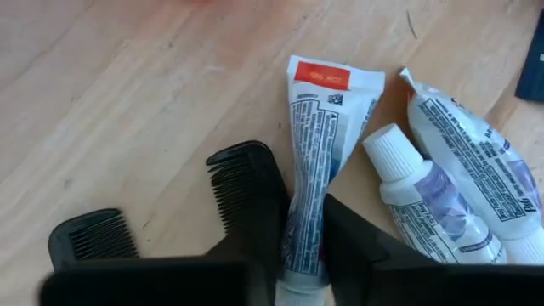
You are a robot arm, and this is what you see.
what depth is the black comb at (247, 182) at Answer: The black comb at (247, 182) sits about 107 mm away.
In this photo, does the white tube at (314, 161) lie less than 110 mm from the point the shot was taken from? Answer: Yes.
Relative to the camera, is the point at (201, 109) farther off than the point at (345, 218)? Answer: Yes.
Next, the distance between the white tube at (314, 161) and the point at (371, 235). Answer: The distance is about 27 mm.
